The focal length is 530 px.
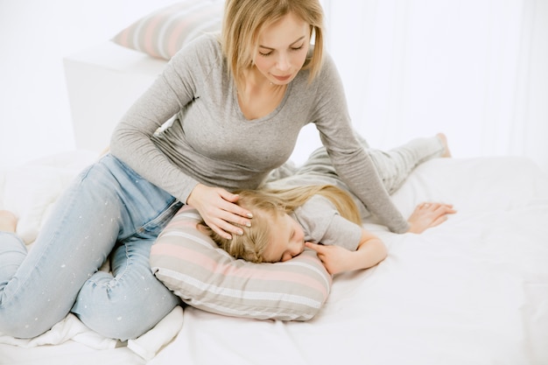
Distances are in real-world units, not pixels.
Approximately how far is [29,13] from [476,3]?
2.60 metres

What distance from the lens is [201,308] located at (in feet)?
4.02

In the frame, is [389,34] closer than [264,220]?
No

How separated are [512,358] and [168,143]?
3.23 ft

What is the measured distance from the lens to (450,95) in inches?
105

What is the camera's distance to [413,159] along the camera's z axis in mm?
1885

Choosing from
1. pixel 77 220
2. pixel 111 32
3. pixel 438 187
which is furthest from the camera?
pixel 111 32

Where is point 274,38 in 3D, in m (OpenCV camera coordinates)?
(0.00, -0.32, 1.18)

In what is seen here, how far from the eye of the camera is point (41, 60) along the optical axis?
3.23 metres

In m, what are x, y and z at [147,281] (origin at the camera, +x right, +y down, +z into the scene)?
(-0.29, 0.22, 1.20)

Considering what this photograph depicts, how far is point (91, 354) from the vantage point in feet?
3.70

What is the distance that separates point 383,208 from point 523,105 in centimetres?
145

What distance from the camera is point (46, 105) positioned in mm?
3092

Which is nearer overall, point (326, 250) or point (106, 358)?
point (106, 358)

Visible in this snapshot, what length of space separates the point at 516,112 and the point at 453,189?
1.12 m

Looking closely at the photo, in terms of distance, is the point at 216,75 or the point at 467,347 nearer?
the point at 467,347

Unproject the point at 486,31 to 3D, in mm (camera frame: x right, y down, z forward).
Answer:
(1017, -726, 2531)

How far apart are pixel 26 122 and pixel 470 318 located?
267 cm

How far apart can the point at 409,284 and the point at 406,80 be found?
5.53 ft

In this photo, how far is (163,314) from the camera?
120cm

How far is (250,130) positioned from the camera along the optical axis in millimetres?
1357

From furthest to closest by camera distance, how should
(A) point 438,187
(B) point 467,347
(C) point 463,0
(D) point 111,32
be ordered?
(D) point 111,32 → (C) point 463,0 → (A) point 438,187 → (B) point 467,347

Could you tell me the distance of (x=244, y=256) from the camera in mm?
1285
